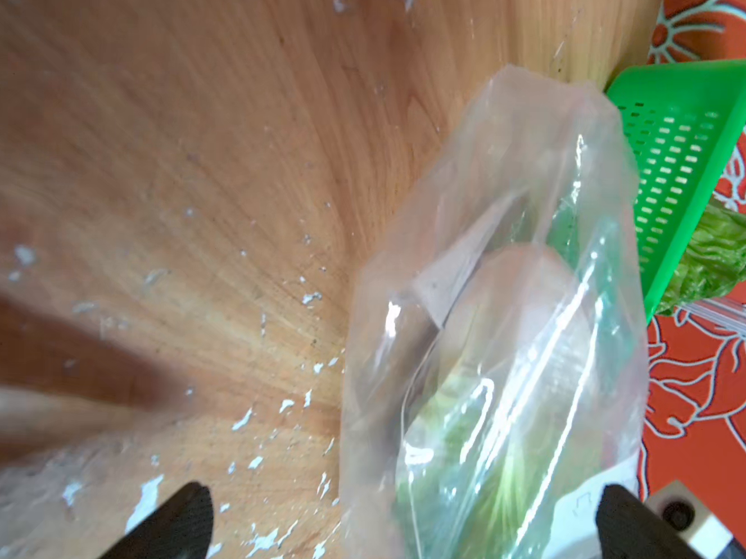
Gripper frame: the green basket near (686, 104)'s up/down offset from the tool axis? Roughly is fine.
8 cm up

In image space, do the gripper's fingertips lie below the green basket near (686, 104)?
yes

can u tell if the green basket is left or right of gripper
right

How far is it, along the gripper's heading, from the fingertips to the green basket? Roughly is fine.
24 cm

